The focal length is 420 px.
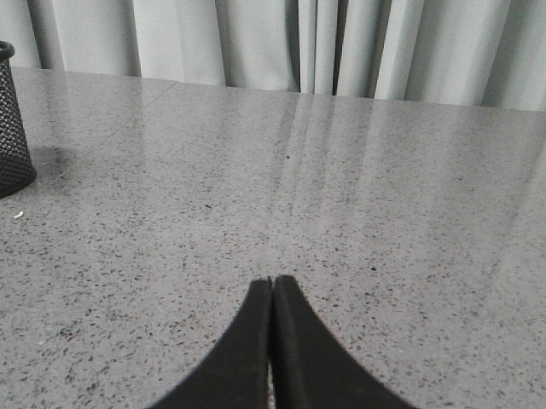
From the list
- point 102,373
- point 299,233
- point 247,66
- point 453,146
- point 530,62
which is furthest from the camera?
point 247,66

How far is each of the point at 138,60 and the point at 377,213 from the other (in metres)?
0.51

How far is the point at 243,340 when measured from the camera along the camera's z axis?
8.1 cm

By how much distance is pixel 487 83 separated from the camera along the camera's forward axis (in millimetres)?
616

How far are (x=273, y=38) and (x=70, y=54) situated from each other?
0.31m

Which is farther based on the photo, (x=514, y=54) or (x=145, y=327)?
(x=514, y=54)

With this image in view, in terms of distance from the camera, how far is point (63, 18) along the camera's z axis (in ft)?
2.01

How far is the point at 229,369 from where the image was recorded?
7.2 cm

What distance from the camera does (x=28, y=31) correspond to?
25.02 inches

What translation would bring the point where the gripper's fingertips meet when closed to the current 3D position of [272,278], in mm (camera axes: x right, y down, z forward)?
(-3, 16, 124)

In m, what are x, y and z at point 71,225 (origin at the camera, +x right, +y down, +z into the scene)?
(-0.135, 0.020, 0.277)

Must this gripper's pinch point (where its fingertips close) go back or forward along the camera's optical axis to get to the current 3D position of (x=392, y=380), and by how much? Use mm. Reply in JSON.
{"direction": "forward", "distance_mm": 70}

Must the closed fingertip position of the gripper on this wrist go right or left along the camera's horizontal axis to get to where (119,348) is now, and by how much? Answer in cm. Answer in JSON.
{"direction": "left", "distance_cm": 7.3}

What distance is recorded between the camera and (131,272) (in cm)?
23.9

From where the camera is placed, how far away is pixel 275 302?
0.10 meters

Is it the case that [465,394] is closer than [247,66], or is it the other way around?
[465,394]

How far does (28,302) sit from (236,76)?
529 mm

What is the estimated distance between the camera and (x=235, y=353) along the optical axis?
7.7cm

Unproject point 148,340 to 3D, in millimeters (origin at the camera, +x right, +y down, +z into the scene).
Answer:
(-60, 68, 198)

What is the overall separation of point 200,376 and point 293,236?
0.703ft

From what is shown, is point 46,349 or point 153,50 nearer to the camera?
point 46,349

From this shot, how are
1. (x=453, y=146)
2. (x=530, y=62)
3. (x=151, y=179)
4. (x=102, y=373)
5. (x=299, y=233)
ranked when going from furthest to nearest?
1. (x=530, y=62)
2. (x=453, y=146)
3. (x=151, y=179)
4. (x=299, y=233)
5. (x=102, y=373)

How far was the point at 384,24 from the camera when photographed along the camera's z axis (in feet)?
1.97

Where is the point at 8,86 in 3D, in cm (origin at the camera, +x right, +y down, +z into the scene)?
(-18.3, -7.5, 28.9)

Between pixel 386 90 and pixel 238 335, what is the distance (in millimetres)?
598

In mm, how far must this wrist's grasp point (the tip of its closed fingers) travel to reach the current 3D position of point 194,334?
101

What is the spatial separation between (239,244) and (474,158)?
288 millimetres
